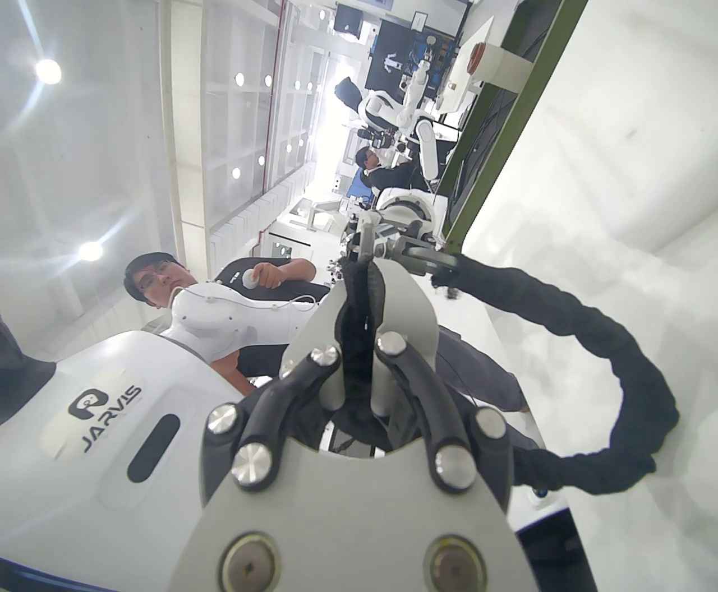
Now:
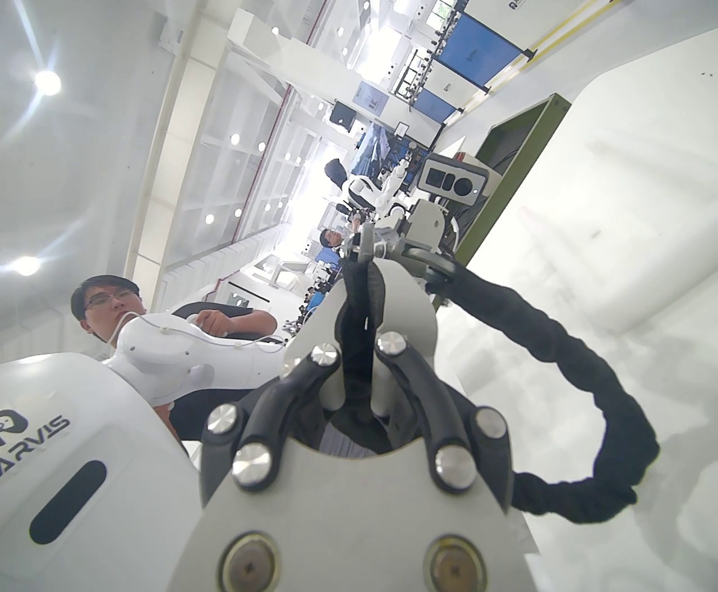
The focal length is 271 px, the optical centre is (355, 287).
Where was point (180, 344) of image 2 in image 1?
[224, 310]
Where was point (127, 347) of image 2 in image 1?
[180, 317]
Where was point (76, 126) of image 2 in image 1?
[87, 109]
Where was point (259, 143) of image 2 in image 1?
[265, 77]
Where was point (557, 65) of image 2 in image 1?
out of view
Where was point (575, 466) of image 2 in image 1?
[589, 393]
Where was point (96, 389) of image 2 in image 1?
[158, 359]
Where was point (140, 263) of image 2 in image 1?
[186, 229]
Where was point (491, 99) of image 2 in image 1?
out of view
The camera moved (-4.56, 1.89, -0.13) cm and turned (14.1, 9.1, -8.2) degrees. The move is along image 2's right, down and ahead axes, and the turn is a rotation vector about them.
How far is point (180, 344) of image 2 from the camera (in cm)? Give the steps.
In image 1: (224, 310)
Lens distortion: small
Without the rotation = (224, 310) rotated by (-14.1, -9.1, 8.2) degrees = (150, 360)
Disparity in x = 150 - 180 = -30 px
Pixels from centre = 150 - 355 = -205 px
Depth = (focal length * move right - pixels from centre * move ahead) / disparity = (271 * (-4.56) - (-205) * (-0.13)) / (-30) = (-1235.76 - 26.65) / (-30) = -1262.41 / (-30) = 42.1 cm
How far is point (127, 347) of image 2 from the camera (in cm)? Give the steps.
In image 1: (180, 317)
Lens distortion: too large to triangulate
Depth ~ 38.3 cm
